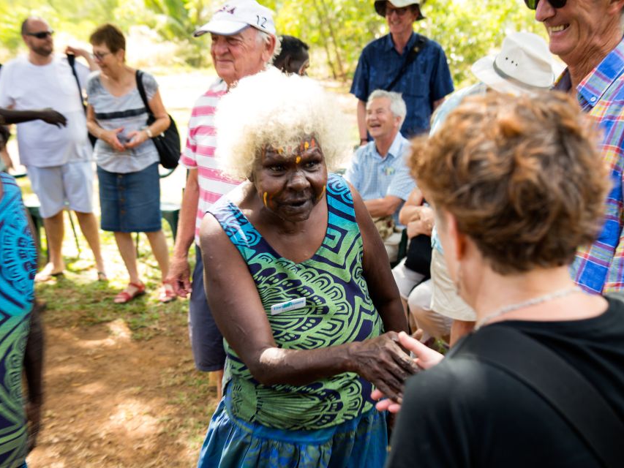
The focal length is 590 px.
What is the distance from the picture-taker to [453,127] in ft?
3.65

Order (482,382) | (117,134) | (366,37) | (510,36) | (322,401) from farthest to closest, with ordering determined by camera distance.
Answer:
(366,37) → (117,134) → (510,36) → (322,401) → (482,382)

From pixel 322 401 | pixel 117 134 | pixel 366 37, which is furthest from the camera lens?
pixel 366 37

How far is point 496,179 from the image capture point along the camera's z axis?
1038 mm

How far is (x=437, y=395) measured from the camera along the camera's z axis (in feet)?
3.45

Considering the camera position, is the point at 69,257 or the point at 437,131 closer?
the point at 437,131

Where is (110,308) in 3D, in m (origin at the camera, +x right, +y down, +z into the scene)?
(-1.93, 0.72, 5.66)

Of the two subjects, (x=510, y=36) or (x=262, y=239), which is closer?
(x=262, y=239)

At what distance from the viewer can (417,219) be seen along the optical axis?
4059 millimetres

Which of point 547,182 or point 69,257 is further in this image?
point 69,257

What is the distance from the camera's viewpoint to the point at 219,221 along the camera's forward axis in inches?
80.8

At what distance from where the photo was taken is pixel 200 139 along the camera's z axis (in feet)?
11.0

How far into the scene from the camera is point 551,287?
112cm

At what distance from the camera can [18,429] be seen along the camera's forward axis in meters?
1.94

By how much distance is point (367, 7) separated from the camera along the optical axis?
1121cm

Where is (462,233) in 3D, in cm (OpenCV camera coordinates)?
(29, 0, 114)

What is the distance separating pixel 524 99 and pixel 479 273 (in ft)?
1.13

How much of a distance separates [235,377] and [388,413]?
68 cm

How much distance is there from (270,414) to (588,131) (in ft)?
4.63

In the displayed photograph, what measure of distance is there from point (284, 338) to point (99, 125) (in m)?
3.95

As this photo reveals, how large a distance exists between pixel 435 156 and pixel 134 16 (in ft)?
88.7

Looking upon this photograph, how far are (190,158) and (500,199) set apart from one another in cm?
263

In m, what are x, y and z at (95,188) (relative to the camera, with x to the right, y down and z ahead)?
(-3.40, -0.72, 9.25)
